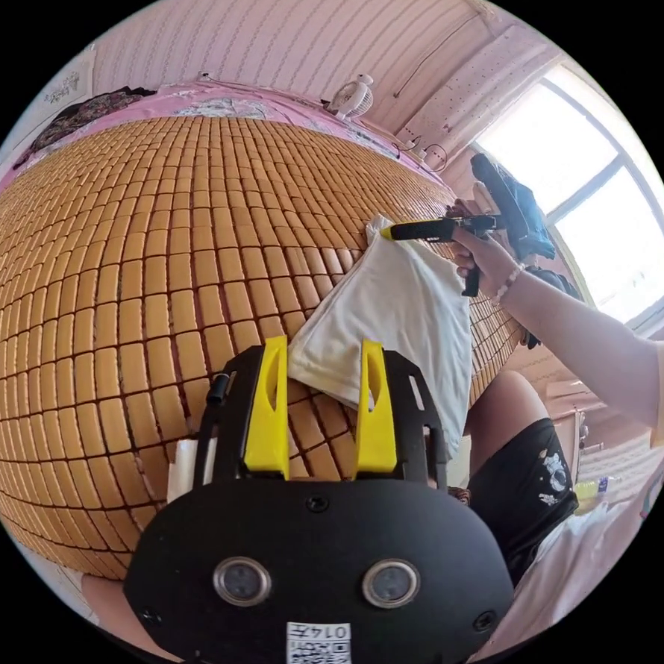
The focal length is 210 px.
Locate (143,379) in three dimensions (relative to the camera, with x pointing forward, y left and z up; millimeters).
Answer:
(156, 190, -46)

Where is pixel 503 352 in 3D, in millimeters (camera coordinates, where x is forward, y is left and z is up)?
(568, -577, -64)

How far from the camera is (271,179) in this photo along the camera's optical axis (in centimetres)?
37.3

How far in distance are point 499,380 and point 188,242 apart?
2.655 feet

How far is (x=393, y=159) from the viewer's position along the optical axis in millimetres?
971

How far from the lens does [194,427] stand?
16.4 cm

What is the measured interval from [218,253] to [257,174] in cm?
25.6

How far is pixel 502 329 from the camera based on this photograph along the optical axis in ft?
2.092

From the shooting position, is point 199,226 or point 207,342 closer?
point 207,342

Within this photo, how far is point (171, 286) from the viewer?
0.670ft

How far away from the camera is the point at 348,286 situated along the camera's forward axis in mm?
308

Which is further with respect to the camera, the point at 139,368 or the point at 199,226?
the point at 199,226

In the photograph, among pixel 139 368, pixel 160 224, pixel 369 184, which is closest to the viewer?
pixel 139 368

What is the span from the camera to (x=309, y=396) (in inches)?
9.22

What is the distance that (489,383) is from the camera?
46.5cm

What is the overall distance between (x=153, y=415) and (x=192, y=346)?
0.273 feet

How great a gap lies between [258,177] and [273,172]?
0.055m

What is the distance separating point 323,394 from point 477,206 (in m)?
1.072

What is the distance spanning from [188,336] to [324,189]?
0.449 m

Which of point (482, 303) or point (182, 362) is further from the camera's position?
point (482, 303)

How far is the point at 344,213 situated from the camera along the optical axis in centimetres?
42.7

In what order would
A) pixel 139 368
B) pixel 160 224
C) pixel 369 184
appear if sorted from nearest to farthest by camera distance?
pixel 139 368
pixel 160 224
pixel 369 184

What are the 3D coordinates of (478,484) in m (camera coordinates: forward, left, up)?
(0.341, -0.348, -0.352)
